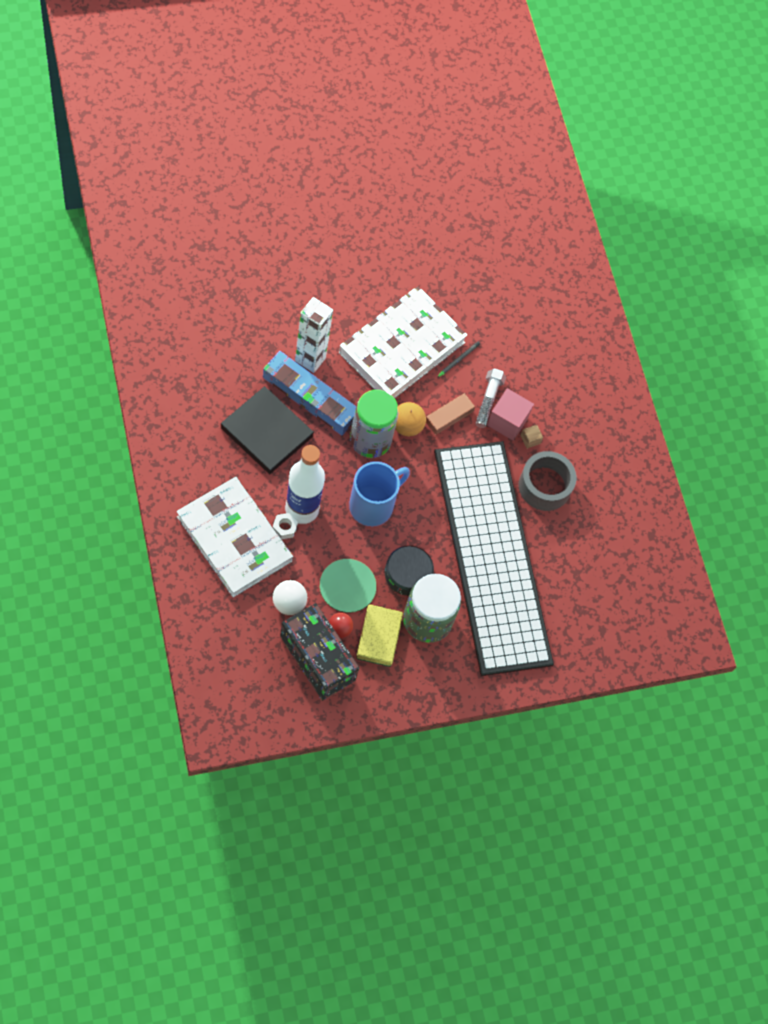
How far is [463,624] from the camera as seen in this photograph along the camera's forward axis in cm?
294.5

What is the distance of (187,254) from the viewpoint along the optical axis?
3181mm

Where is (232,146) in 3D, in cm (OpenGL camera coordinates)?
(-29.7, 71.6, -328.8)

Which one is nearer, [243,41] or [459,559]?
[459,559]

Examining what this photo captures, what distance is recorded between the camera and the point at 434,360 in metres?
3.11

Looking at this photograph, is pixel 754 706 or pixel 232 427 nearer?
pixel 232 427

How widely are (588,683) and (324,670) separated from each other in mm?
473

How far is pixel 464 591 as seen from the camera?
2956 millimetres

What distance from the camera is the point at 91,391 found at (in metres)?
3.94

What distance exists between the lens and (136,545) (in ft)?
12.47

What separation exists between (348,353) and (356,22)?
785 mm

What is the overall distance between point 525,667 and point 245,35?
1.43 metres

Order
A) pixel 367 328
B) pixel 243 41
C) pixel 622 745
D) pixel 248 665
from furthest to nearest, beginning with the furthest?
pixel 622 745
pixel 243 41
pixel 367 328
pixel 248 665

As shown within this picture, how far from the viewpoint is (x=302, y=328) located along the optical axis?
117.89 inches

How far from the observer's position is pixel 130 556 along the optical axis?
3.79 m

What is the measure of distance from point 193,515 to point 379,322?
1.705 ft

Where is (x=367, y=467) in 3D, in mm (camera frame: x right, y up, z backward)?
(-29, 78, -2943)
